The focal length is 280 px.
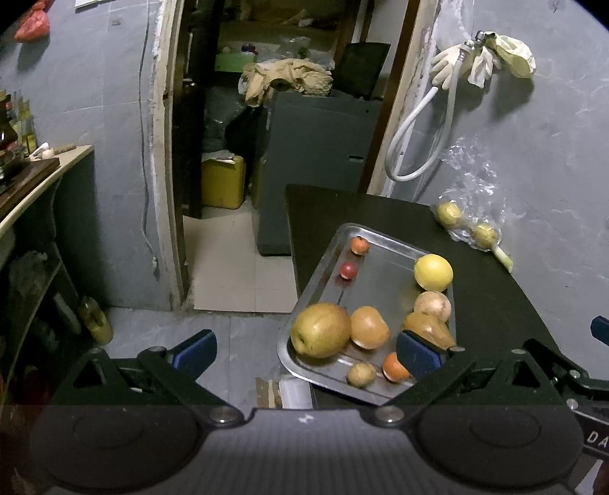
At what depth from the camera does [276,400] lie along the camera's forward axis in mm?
704

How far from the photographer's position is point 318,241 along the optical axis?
1.483 feet

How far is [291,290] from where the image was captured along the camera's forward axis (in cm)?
138.9

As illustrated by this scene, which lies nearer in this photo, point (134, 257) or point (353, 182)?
point (134, 257)

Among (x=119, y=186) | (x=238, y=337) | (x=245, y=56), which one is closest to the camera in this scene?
(x=119, y=186)

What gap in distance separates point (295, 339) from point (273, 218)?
3.863 ft

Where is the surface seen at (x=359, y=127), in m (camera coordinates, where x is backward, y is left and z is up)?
(-1.142, -0.234, 0.611)

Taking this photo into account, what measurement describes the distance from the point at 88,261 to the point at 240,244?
856 millimetres

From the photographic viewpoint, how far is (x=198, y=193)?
1.632 meters

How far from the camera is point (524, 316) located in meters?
0.408

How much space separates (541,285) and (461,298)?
0.222 meters

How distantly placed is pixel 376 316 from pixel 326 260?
0.124 m

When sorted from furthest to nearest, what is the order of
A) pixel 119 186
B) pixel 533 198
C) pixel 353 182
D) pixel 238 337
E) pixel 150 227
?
1. pixel 353 182
2. pixel 238 337
3. pixel 150 227
4. pixel 119 186
5. pixel 533 198

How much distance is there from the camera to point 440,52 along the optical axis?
1.817 feet

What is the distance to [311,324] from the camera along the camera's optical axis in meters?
0.262

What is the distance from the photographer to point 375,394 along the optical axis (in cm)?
26.6

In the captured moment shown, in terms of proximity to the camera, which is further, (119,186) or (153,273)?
(153,273)

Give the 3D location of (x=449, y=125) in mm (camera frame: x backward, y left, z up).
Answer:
(-641, -396, 383)

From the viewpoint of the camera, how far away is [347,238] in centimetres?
47.1

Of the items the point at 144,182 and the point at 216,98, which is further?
the point at 216,98

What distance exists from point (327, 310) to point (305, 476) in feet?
0.773

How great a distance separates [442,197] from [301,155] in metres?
0.780

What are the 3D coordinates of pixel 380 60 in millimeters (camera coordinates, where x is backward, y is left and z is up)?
(-959, -320, 883)
